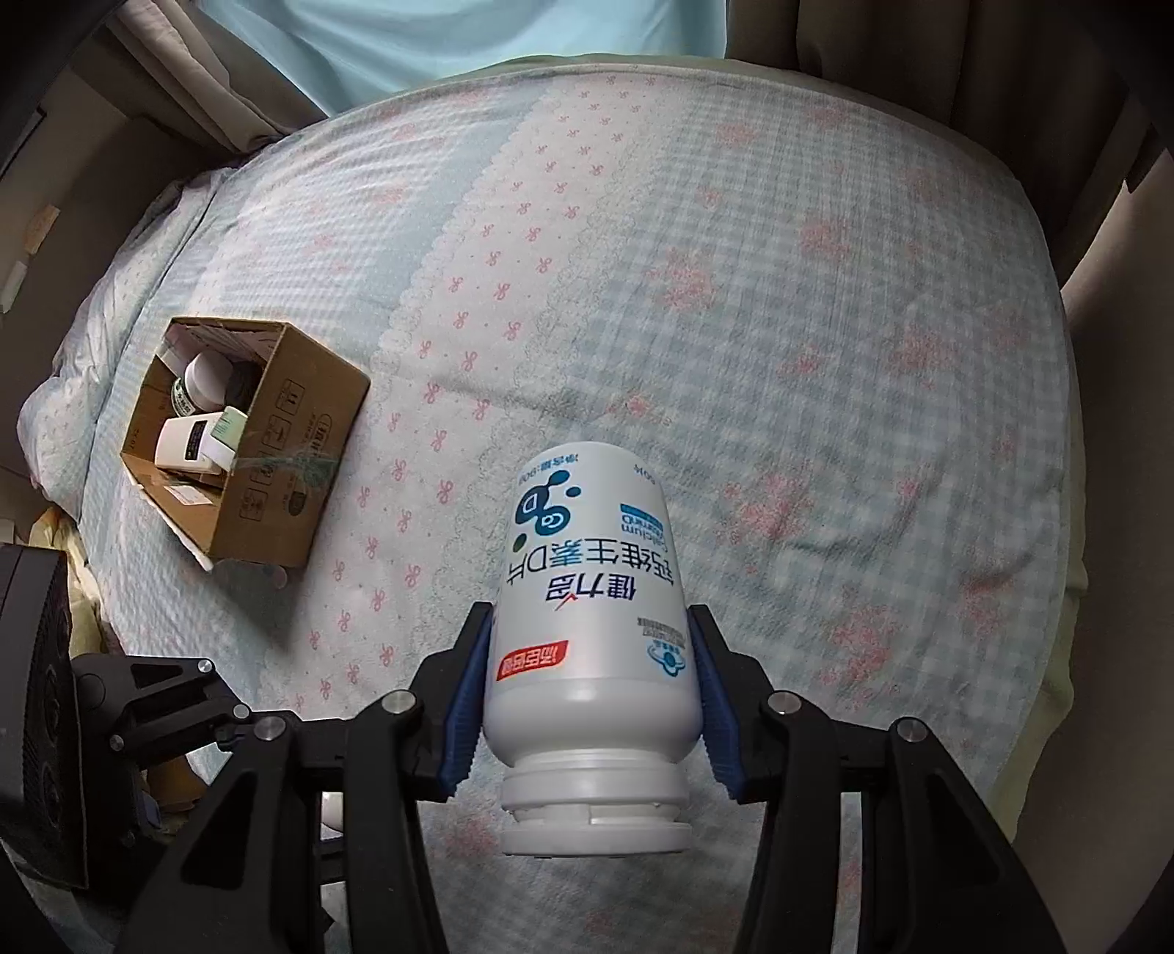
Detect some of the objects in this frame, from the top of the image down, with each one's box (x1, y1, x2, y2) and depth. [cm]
1. brown cardboard box: [122, 318, 369, 567]; 27.3 cm
2. white lidded jar: [484, 442, 701, 856]; 7.8 cm

